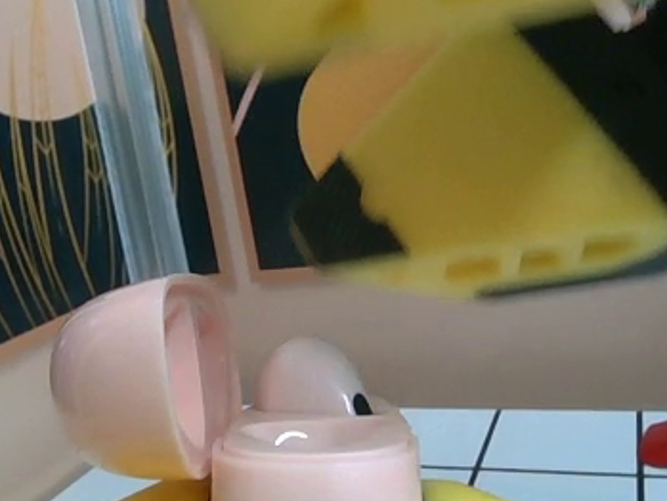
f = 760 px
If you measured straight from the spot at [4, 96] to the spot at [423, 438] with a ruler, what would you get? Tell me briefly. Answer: The real-world distance between the spot at [4, 96] and the spot at [423, 438] is approximately 0.420 metres.
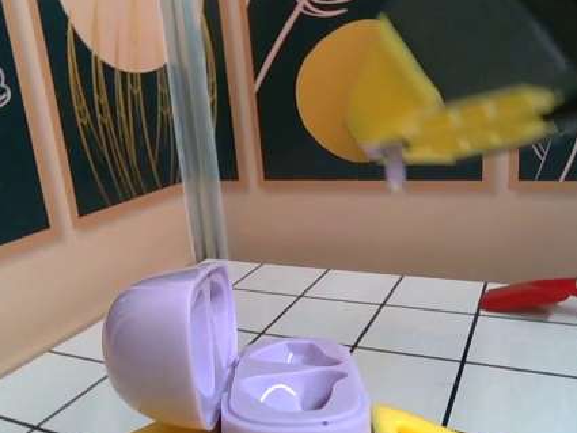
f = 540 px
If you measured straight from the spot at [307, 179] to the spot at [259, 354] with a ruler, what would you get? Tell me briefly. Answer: The real-world distance between the spot at [307, 179] and the spot at [259, 354] is approximately 0.690 metres.
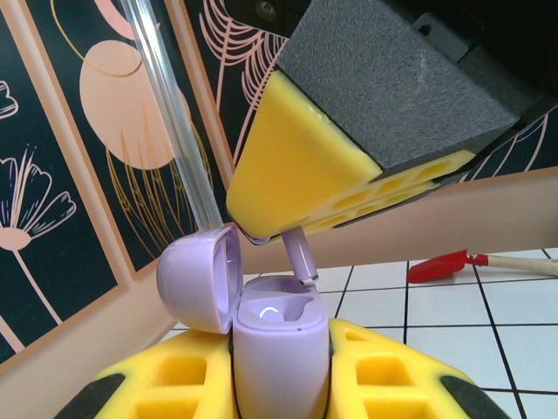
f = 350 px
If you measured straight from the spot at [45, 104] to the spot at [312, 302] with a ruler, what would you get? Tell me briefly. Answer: The real-world distance between the spot at [45, 104] and the spot at [312, 302] is approximately 0.590 metres.
